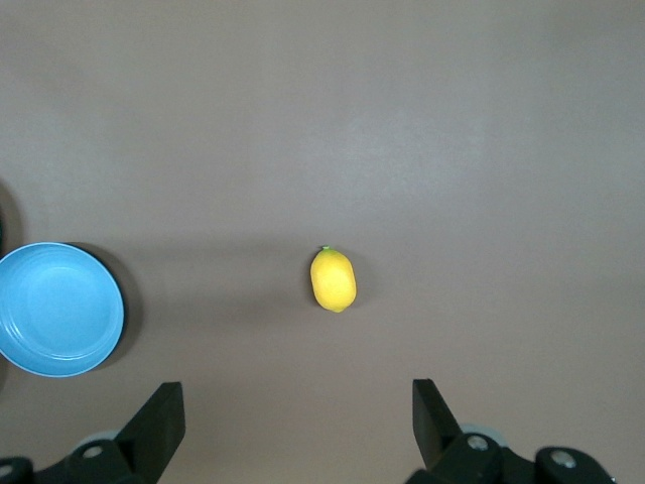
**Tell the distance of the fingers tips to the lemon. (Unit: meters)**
0.364 m

